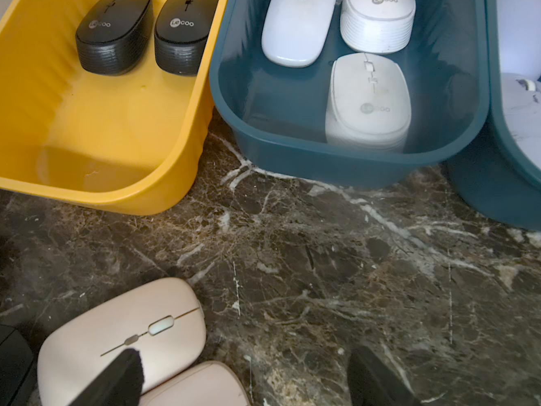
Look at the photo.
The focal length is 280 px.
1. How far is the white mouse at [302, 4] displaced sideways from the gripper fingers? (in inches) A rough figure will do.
2 to the right
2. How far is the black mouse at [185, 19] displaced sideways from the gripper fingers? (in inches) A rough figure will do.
2 to the left
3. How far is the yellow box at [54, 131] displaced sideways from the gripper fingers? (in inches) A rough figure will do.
7 to the left
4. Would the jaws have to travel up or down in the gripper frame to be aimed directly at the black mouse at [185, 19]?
up
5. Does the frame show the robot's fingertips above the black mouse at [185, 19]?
no
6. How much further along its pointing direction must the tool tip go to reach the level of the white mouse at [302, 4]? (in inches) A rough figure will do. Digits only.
9
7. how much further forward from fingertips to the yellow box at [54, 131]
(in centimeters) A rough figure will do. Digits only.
18
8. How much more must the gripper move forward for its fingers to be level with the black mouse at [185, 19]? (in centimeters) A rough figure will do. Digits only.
21
